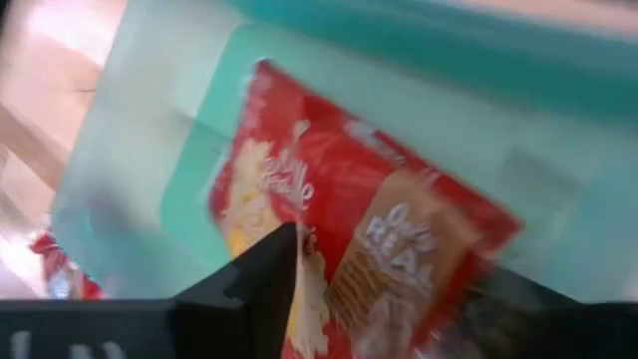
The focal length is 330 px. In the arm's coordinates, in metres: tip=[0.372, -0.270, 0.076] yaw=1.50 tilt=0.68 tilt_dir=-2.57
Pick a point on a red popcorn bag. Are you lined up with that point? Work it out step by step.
Red popcorn bag: at (400, 227)
Where the gripper would land if it went straight down: (373, 236)
Offset right in the picture ~ 0.011 m
Offset up in the picture ~ 0.003 m
Picture right, in the arm's axes = (cos(yaw), sin(yaw)) = (cos(1.50), sin(1.50)) = (0.071, 0.997)
Picture up, in the arm's axes = (-sin(yaw), cos(yaw)) = (-0.997, 0.071)
Move = offset right * picture right + offset up * picture up = 0.011 * (0.071, 0.997) + 0.003 * (-0.997, 0.071) = (-0.002, 0.011) m
Target = tip + move = (0.372, -0.270) + (-0.002, 0.011) = (0.370, -0.259) m
Length of the move = sqrt((-0.002)**2 + 0.011**2) = 0.011 m
Lined up (within 0.02 m)? 0.011 < 0.02, so yes
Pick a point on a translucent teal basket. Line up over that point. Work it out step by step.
Translucent teal basket: at (501, 93)
Where the gripper would land if it went straight down: (373, 236)
Offset right in the picture ~ 0.053 m
Offset up in the picture ~ 0.071 m
Picture right, in the arm's axes = (cos(yaw), sin(yaw)) = (cos(1.50), sin(1.50)) = (0.071, 0.997)
Picture up, in the arm's axes = (-sin(yaw), cos(yaw)) = (-0.997, 0.071)
Move = offset right * picture right + offset up * picture up = 0.053 * (0.071, 0.997) + 0.071 * (-0.997, 0.071) = (-0.067, 0.058) m
Target = tip + move = (0.372, -0.270) + (-0.067, 0.058) = (0.305, -0.212) m
Length of the move = sqrt((-0.067)**2 + 0.058**2) = 0.089 m
Lined up before moving (within 0.02 m)? 0.089 >= 0.02, so no
